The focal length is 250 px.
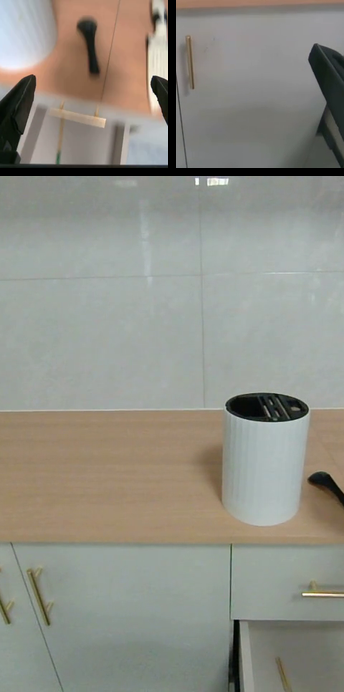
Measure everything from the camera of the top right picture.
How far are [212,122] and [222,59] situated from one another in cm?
22.5

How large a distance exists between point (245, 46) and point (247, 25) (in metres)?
0.053

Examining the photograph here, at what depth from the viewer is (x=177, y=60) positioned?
553 mm

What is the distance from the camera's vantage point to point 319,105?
753mm

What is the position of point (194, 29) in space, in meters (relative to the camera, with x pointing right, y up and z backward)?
(-0.136, 0.114, -0.510)

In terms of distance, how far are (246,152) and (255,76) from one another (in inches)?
12.68

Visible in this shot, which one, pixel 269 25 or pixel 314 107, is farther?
pixel 314 107

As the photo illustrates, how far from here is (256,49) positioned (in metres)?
0.582

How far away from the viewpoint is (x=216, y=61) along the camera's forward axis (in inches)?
22.85

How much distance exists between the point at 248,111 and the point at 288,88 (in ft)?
0.415

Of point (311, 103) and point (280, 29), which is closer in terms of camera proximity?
point (280, 29)

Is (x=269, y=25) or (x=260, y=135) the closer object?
(x=269, y=25)

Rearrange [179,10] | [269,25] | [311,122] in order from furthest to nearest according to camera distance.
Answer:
[311,122], [269,25], [179,10]

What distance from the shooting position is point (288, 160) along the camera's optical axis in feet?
3.016

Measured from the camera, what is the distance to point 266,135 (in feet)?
2.636

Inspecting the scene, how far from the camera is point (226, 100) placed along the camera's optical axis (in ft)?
2.203

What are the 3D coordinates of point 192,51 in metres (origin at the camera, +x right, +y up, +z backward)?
(-0.149, 0.073, -0.548)

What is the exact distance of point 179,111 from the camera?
66.5 cm

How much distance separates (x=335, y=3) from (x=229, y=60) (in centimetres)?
24.7

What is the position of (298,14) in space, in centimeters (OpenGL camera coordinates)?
(7.7, 14.4, -54.3)

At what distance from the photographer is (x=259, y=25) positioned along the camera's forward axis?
0.540 metres

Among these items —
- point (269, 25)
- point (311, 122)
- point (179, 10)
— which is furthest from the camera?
point (311, 122)

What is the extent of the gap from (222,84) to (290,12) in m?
0.236
